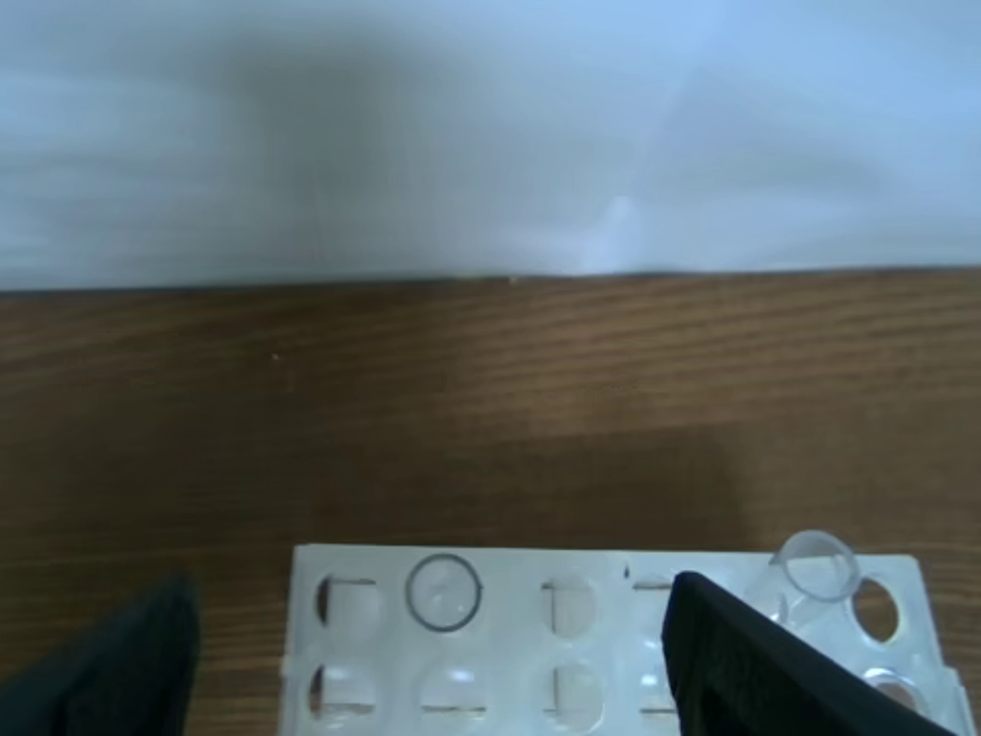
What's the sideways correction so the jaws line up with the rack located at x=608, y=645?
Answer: 4.7 centimetres right.
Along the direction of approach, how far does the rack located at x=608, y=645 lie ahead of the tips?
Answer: 5.9 centimetres.
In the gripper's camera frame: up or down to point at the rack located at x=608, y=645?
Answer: Down.
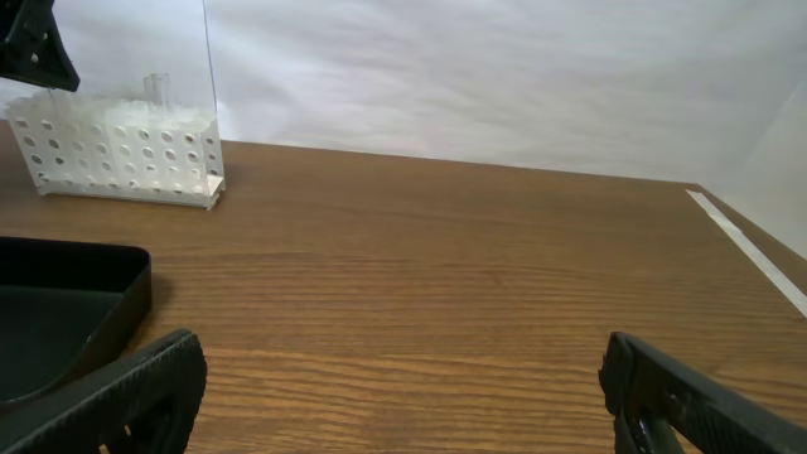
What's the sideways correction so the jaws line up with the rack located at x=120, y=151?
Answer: 30.7 centimetres left.
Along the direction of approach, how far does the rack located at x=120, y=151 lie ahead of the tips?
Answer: 30.3 centimetres.
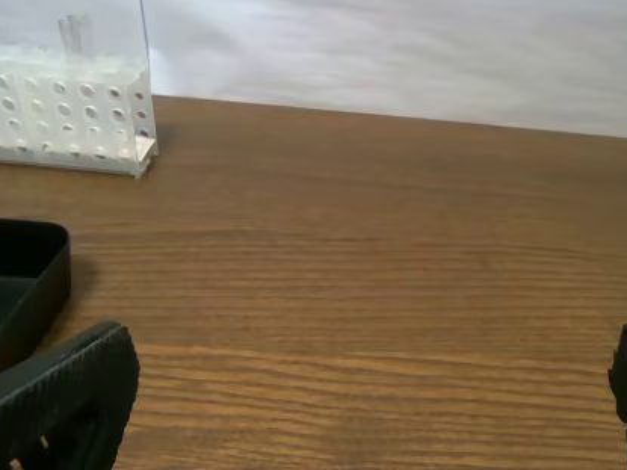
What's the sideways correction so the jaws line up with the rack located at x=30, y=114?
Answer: 31.3 centimetres left.
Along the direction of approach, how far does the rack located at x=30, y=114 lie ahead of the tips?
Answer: 30.2 centimetres.
